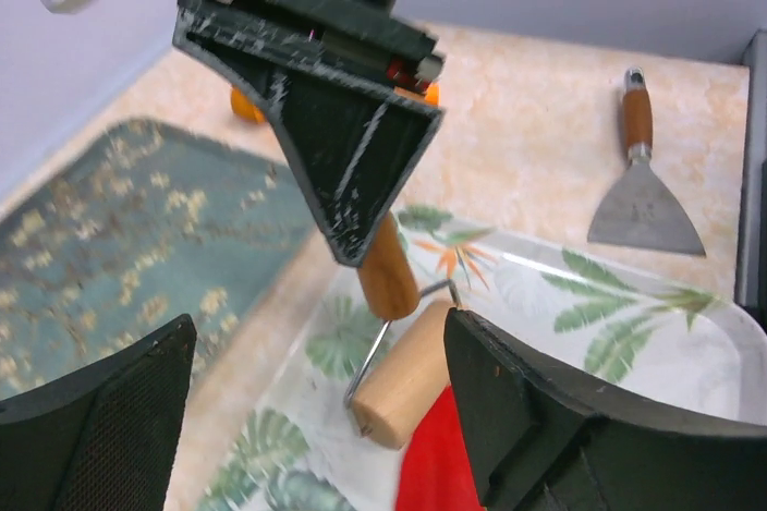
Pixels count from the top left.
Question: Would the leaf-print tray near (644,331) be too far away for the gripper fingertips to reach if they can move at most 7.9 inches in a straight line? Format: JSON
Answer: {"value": true}

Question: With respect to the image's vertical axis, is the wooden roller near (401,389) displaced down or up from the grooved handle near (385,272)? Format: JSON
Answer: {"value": "down"}

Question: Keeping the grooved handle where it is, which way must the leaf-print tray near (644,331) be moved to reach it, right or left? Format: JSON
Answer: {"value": "left"}

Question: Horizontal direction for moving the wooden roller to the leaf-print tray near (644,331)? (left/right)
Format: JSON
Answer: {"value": "right"}

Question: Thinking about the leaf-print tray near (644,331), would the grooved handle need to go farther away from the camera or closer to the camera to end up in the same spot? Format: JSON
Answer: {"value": "farther"}

